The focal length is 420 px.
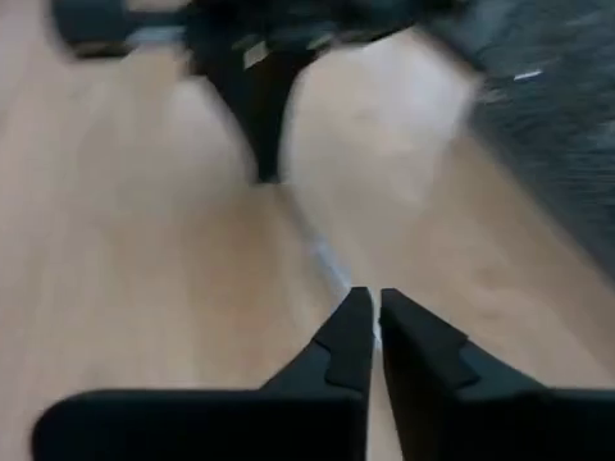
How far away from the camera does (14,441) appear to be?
5.52 inches

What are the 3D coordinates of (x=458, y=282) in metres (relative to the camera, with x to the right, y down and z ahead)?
(0.085, 0.029, 0.228)

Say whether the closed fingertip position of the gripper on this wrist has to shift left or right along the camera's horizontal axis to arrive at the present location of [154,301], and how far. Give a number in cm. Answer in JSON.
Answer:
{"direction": "left", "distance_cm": 8.5}

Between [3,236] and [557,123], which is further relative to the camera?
[557,123]

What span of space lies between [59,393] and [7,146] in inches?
6.71

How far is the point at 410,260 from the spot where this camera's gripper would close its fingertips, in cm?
13.4

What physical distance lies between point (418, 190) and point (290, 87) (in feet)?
0.388

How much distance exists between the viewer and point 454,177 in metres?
0.313

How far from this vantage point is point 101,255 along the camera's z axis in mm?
203

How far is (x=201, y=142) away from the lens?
28.9 cm

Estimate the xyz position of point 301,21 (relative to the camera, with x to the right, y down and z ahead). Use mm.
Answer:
(-3, -112, 222)

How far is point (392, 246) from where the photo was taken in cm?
24.2

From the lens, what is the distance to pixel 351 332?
0.253 ft

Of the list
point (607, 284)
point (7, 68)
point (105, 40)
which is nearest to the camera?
point (105, 40)

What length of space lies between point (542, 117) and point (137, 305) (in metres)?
0.283

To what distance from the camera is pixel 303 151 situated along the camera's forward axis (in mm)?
303

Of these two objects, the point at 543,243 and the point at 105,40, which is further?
the point at 543,243

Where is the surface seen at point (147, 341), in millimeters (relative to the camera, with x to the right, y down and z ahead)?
(-65, 46, 174)

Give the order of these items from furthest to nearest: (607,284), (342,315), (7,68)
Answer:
(7,68) > (607,284) > (342,315)

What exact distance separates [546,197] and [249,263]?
21.4cm

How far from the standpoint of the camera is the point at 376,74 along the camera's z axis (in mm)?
447

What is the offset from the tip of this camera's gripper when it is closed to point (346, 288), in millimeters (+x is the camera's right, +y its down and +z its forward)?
(3, 11, 103)

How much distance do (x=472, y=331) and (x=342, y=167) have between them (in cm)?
14.6

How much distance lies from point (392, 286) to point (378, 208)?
0.066m

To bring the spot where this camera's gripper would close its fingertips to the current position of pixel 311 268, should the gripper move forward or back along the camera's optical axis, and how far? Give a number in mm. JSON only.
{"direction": "forward", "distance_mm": 111}

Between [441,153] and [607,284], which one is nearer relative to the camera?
[607,284]

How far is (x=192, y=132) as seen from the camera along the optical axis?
0.298 metres
